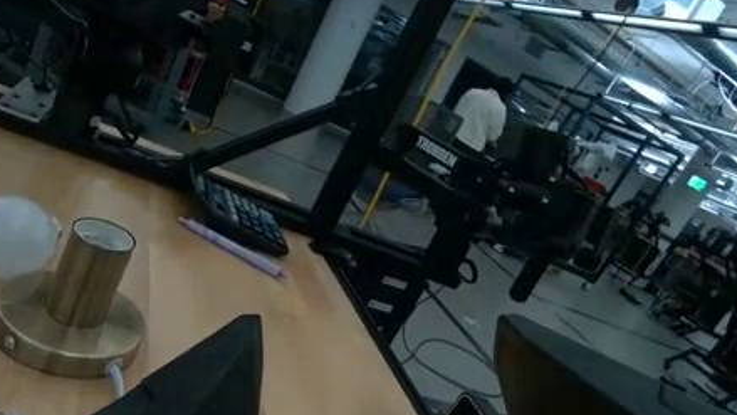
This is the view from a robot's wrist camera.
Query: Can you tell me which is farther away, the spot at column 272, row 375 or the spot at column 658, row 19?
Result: spot at column 658, row 19
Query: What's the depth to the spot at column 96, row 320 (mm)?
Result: 339
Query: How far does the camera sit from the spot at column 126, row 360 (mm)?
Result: 344
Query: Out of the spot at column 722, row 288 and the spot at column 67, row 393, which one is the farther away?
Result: spot at column 722, row 288
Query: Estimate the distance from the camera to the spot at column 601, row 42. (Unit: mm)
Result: 4591
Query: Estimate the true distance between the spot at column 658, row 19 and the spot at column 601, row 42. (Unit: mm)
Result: 413
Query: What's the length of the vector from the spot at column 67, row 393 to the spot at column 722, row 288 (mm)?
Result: 4660
